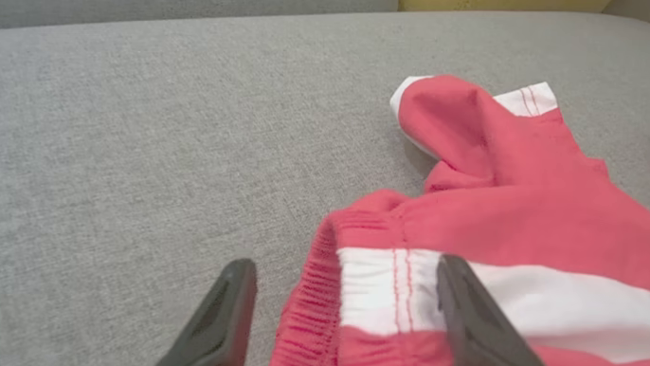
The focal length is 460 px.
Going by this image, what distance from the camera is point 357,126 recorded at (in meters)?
0.24

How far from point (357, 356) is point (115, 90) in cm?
17.5

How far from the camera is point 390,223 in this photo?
0.12 meters

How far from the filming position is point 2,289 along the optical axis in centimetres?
14.4

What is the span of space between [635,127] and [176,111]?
0.977ft

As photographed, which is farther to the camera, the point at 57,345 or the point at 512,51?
the point at 512,51

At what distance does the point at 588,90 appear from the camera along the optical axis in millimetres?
334

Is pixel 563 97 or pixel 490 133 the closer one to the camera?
pixel 490 133

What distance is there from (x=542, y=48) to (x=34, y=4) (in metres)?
0.38

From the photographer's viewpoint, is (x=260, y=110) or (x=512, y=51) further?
(x=512, y=51)

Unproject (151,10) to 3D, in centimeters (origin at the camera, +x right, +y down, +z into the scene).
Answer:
(-13.8, -13.7, 38.9)

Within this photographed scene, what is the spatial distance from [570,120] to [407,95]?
15.1cm

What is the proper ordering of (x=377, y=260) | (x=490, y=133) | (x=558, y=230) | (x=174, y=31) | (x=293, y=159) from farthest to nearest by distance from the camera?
(x=174, y=31) → (x=293, y=159) → (x=490, y=133) → (x=558, y=230) → (x=377, y=260)

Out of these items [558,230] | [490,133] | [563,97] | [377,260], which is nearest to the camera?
[377,260]

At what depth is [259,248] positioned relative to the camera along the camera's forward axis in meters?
0.17

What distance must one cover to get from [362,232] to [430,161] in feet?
0.42

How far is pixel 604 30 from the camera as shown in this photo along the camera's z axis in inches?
17.98

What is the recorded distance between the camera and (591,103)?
1.047 feet

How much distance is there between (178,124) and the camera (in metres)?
0.21

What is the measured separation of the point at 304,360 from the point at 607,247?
95 millimetres

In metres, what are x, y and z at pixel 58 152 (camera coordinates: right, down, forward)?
(-0.103, -0.012, 0.184)

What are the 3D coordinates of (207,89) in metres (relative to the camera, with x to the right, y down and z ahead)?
(-0.056, -0.044, 0.231)

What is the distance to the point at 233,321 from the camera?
0.278 feet
